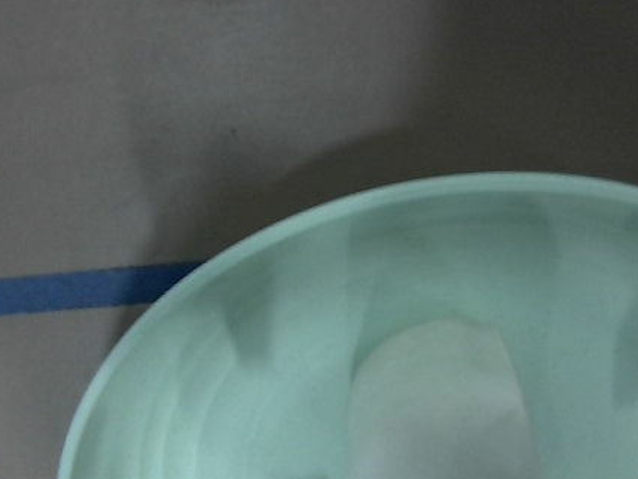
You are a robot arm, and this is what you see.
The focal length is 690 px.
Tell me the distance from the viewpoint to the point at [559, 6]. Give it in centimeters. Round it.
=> 14 cm.
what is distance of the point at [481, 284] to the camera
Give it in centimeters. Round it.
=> 16 cm.
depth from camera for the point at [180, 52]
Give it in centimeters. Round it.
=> 15 cm.
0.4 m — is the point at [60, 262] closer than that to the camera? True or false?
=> True.
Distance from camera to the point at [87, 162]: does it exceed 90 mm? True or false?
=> True.
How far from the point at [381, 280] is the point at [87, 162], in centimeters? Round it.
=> 7 cm.
